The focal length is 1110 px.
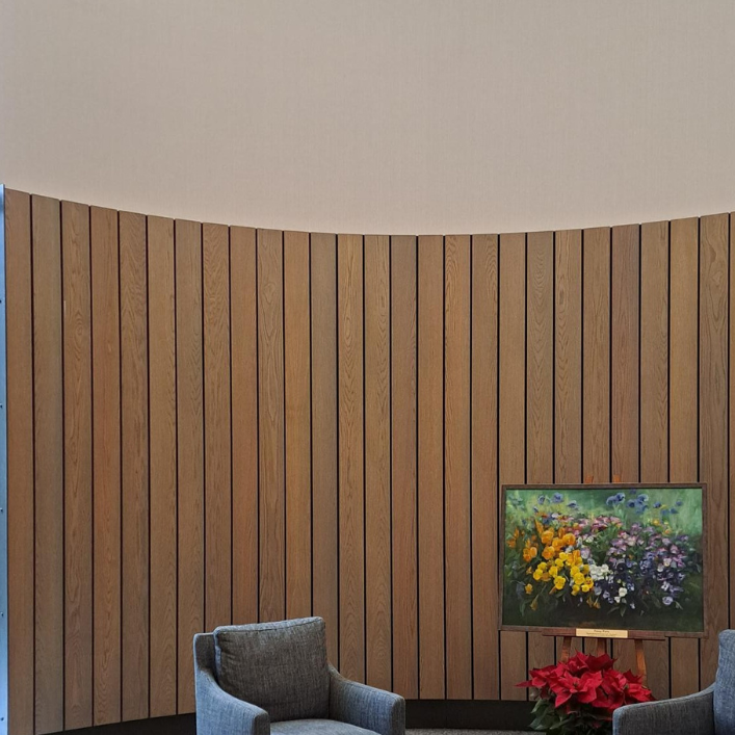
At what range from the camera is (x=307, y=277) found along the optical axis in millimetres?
6085

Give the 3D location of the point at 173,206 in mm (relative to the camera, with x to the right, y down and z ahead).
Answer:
(-1051, -871, 5966)

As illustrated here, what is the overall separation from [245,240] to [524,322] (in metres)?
1.59

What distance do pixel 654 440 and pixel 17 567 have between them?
3.30 m

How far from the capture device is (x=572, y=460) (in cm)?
604

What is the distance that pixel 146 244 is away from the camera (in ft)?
18.7

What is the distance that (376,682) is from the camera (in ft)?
19.9

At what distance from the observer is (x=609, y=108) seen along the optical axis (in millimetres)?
6292

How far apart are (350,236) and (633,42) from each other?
6.37 ft

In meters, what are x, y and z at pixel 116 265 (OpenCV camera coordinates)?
(-1.27, -0.52, 5.60)

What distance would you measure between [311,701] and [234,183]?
2981 millimetres

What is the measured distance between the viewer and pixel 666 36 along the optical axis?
20.4ft

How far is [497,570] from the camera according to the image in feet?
20.1

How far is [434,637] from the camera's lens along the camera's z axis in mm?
6117

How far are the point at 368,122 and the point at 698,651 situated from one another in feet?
11.2

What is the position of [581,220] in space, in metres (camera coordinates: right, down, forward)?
(1.22, -0.83, 6.31)

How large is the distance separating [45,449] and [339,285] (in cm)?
183

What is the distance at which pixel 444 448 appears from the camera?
616 centimetres
